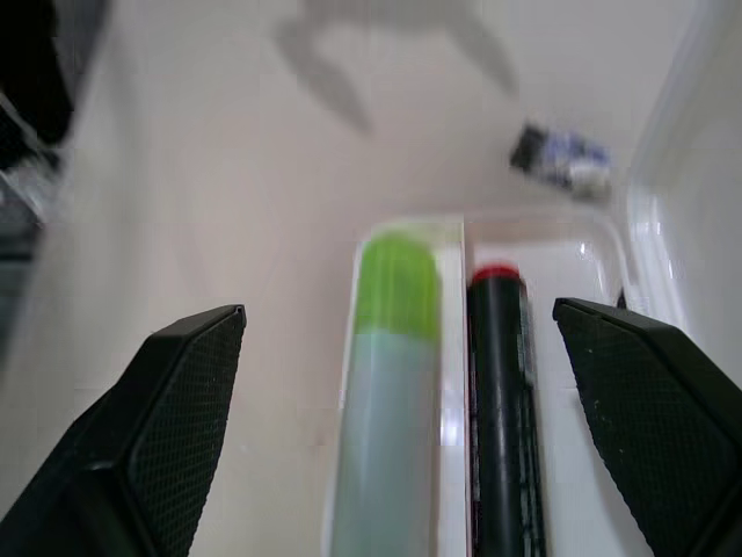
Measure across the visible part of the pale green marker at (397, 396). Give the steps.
Actual size: about 3.0 cm
Edges: (346, 394), (436, 398)
Size in the image = sqrt((436 - 346)^2 + (398 - 394)^2) = 90 px
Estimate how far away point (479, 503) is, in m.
0.135
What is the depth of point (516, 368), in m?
0.146
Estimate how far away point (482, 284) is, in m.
0.160
